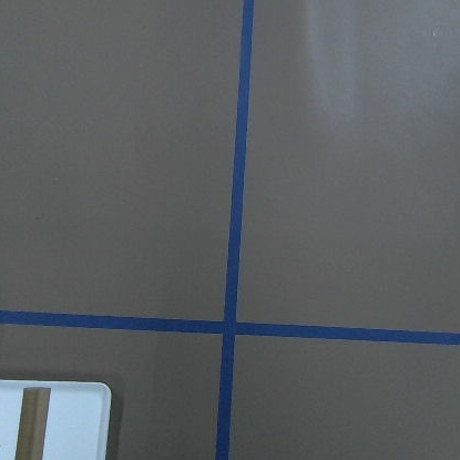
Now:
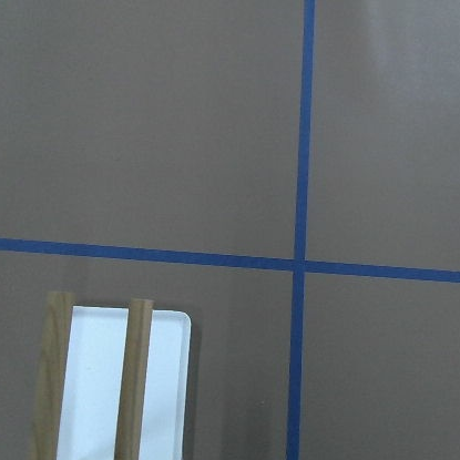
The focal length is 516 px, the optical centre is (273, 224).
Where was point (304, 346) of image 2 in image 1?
[233, 415]
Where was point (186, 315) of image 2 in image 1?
[106, 386]
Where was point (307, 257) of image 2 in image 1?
[238, 319]
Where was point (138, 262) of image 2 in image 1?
[56, 328]
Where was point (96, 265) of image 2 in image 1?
[11, 332]
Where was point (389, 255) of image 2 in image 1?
[325, 314]
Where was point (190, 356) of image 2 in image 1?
[110, 429]
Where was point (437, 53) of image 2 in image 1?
[377, 99]
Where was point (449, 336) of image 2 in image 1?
[386, 399]
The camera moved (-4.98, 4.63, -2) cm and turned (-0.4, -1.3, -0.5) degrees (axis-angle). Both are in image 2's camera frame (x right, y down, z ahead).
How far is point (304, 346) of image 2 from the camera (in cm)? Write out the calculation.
In image 1: (233, 415)
Lens distortion: small
Corrected for the turn = (233, 415) rotated by (0.4, 1.3, 0.5) degrees = (243, 410)
Parallax in y = 410 - 346 = 64 px
Pixels from centre = 410 - 224 = 186 px
Depth = (focal length * move down - pixels from centre * move ahead) / parallax = (516 * 4.63 - 186 * (-2)) / 64 = (2389.08 - (-372)) / 64 = 2761.08 / 64 = 43.1 cm
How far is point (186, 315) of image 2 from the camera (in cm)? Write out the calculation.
In image 1: (106, 386)
Lens distortion: small
Corrected for the turn = (106, 386) rotated by (0.4, 1.3, 0.5) degrees = (118, 380)
Parallax in x = 118 - 186 = -68 px
Pixels from centre = 118 - 273 = -155 px
Depth = (focal length * move right - pixels from centre * move ahead) / parallax = (516 * (-4.98) - (-155) * (-2)) / (-68) = (-2569.68 - 310) / (-68) = -2879.68 / (-68) = 42.3 cm
